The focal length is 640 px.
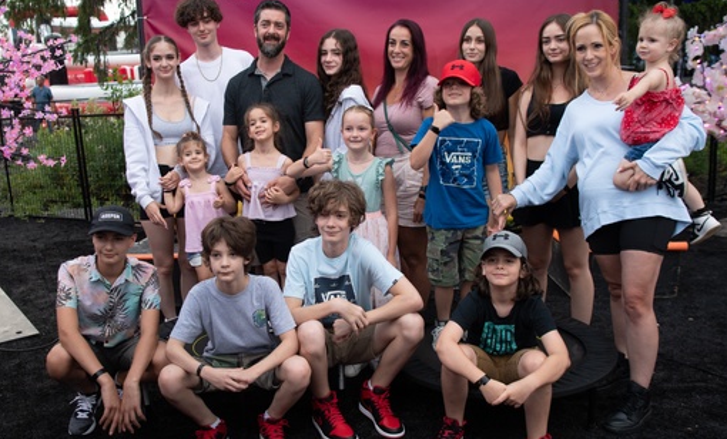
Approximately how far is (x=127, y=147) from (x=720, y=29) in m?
3.95

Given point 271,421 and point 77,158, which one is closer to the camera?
point 271,421

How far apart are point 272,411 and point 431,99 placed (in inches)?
73.2

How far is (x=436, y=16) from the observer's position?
4955 millimetres

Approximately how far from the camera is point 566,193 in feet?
11.0

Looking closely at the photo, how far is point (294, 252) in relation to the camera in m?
2.98

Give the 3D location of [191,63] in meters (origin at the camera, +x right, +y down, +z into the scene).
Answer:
(-1.06, -0.96, 3.88)

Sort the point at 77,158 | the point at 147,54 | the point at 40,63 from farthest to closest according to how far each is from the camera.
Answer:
1. the point at 77,158
2. the point at 40,63
3. the point at 147,54

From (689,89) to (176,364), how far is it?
14.1 ft

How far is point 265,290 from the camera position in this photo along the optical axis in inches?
109

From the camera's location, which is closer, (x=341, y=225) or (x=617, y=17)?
(x=341, y=225)

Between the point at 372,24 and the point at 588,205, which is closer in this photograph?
the point at 588,205

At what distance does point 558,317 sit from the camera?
11.5ft

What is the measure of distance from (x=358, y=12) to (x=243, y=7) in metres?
0.91

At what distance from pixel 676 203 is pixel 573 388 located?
912mm

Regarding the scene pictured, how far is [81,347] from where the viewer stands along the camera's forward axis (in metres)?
2.76

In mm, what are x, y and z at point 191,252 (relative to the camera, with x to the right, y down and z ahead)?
(-981, 191, 3602)

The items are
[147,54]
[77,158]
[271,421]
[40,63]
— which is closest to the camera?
[271,421]

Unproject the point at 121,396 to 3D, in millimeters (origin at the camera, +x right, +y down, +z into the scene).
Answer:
(-1084, 796, 2823)

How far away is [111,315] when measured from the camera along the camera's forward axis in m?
2.93

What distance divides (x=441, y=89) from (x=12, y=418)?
8.86 ft

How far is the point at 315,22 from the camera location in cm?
502

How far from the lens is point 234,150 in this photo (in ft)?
12.0
